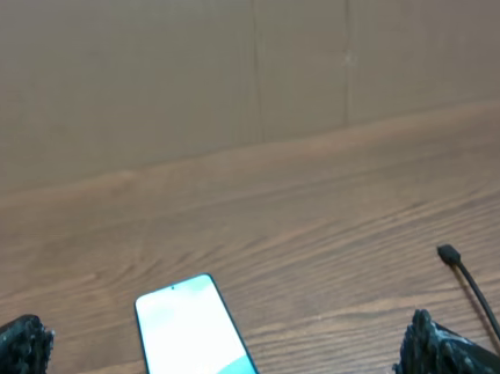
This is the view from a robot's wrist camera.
On which side, left or right, of the fingers is the phone?
left
How far forward, along the gripper's axis, is the phone from the tips of the jaws (metres)? Leave out the unit.
0.120
